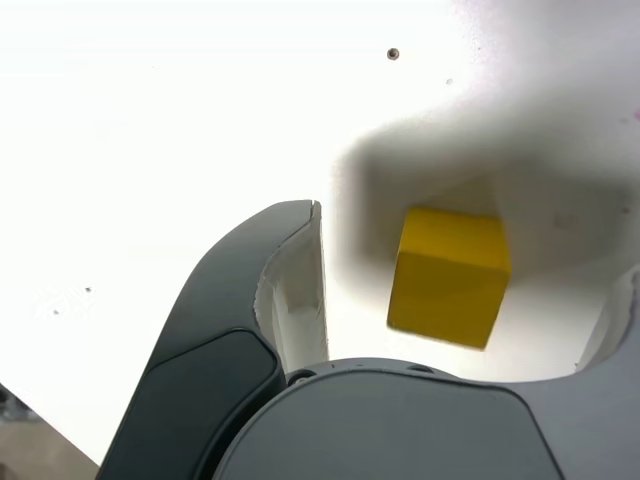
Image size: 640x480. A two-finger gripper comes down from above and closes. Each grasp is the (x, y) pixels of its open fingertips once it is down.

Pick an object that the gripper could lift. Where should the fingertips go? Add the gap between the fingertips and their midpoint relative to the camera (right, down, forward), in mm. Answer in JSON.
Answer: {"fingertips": [[375, 249], [520, 275]], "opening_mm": 63, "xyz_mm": [57, 9, 174]}

